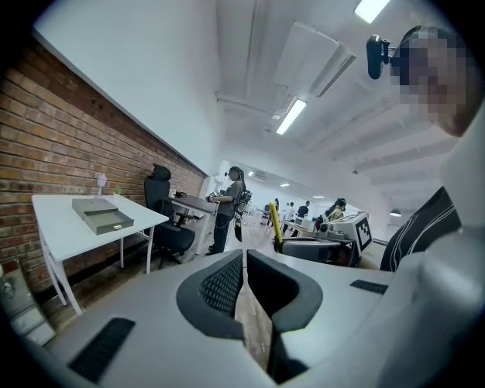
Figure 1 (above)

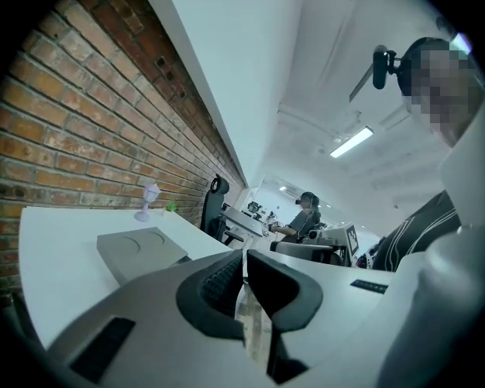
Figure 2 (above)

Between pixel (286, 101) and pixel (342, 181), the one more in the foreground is pixel (286, 101).
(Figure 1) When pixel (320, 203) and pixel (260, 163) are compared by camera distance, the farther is pixel (320, 203).
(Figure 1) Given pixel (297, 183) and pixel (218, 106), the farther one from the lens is pixel (297, 183).
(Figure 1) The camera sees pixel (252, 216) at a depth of 461 centimeters.
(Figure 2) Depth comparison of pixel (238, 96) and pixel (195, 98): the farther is pixel (238, 96).
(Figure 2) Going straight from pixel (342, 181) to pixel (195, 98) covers 401 centimeters.
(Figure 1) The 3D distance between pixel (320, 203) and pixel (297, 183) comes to 169 centimeters.
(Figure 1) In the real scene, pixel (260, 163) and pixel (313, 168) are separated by 186 centimeters, point to point.
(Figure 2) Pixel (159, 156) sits 50 centimeters from the camera.
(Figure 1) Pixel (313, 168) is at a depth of 355 centimeters.
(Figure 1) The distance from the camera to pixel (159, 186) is 114 centimeters.
